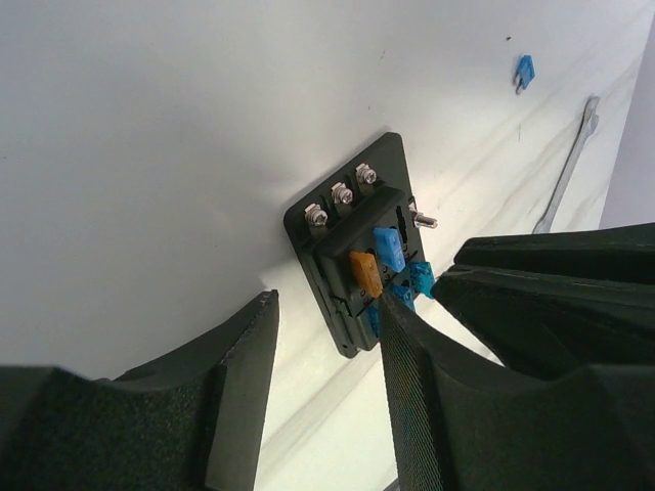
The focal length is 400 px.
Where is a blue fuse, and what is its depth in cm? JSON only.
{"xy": [387, 237], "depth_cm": 15.1}
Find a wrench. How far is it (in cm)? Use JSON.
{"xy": [590, 120], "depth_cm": 38.5}
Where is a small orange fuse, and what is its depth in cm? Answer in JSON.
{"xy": [364, 266], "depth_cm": 14.5}
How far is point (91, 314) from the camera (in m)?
0.109
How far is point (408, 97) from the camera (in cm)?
18.4
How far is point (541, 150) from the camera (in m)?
0.323
